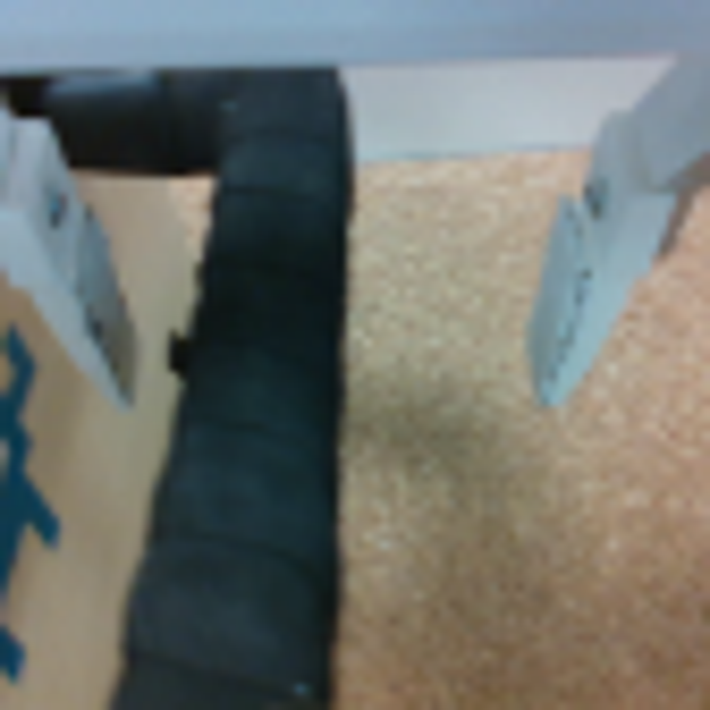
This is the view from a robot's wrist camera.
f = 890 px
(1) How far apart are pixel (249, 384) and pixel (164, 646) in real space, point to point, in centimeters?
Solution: 4.2 cm
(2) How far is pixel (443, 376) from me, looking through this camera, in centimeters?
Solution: 33.5 cm
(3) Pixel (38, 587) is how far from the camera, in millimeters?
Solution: 205 mm
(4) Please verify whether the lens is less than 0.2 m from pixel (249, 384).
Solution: yes
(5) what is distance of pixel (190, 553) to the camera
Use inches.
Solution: 5.0 in
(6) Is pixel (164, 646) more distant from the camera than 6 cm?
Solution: yes
